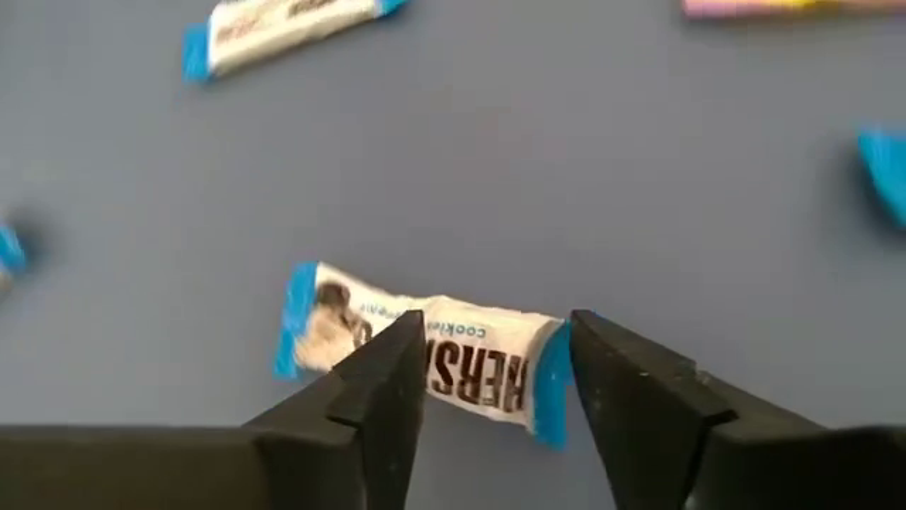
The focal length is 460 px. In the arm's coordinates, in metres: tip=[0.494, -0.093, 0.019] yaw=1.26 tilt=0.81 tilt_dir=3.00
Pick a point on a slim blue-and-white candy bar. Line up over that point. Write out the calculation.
Slim blue-and-white candy bar: at (252, 29)
Going straight down, the gripper lands at: (499, 339)
Gap right in the picture ≈ -0.093 m
Gap up in the picture ≈ 0.131 m
Picture right, in the arm's axes = (cos(yaw), sin(yaw)) = (cos(1.26), sin(1.26)) = (0.306, 0.952)
Picture up, in the arm's axes = (-sin(yaw), cos(yaw)) = (-0.952, 0.306)
Move = gap right * picture right + gap up * picture up = -0.093 * (0.306, 0.952) + 0.131 * (-0.952, 0.306) = (-0.153, -0.048) m
Target = tip + move = (0.494, -0.093) + (-0.153, -0.048) = (0.341, -0.141) m
Distance to move = sqrt((-0.153)^2 + (-0.048)^2) = 0.160 m
Lined up before moving (within 0.02 m)? 0.160 >= 0.02, so no
